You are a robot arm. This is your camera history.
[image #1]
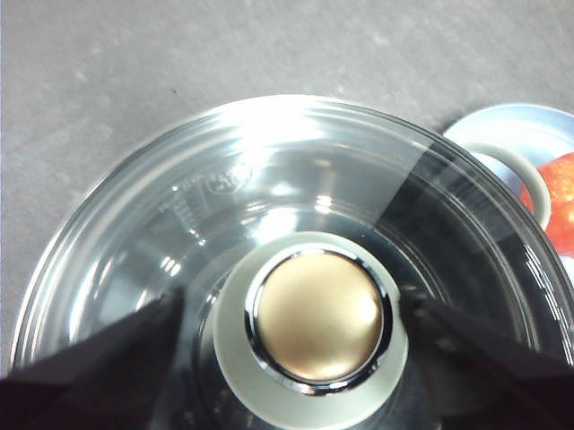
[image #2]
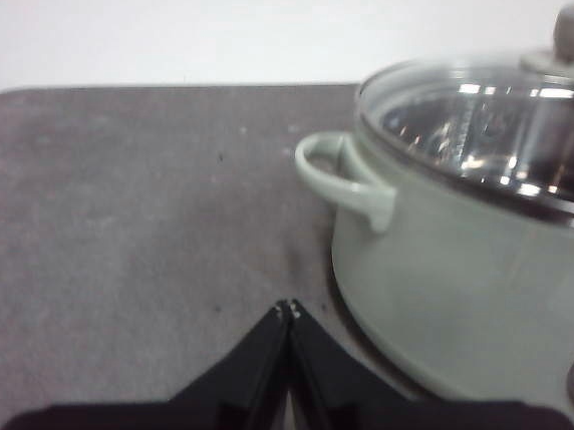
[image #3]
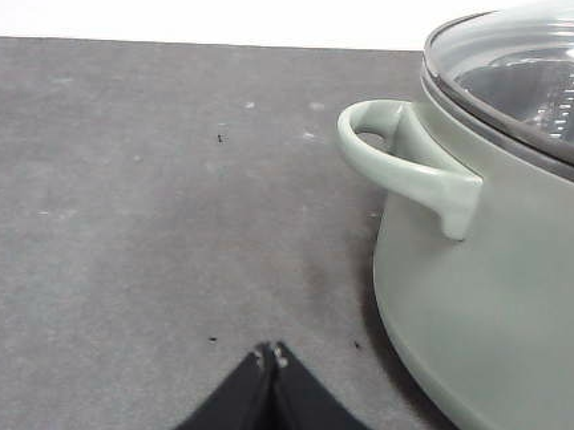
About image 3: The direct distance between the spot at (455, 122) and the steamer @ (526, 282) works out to 0.060 m.
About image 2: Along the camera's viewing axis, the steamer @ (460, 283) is 0.199 m out.
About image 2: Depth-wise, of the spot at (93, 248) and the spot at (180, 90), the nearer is the spot at (93, 248).
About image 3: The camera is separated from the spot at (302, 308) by 0.329 m.
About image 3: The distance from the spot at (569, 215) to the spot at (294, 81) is 0.494 m.
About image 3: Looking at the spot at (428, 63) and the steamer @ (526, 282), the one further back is the spot at (428, 63).
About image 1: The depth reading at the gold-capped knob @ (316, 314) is 0.130 m.
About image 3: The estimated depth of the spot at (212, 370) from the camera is 0.285 m.
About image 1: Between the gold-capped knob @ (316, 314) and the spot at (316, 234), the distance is 0.031 m.
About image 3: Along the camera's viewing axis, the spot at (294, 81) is 0.647 m out.
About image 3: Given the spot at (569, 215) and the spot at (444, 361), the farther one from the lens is the spot at (444, 361).
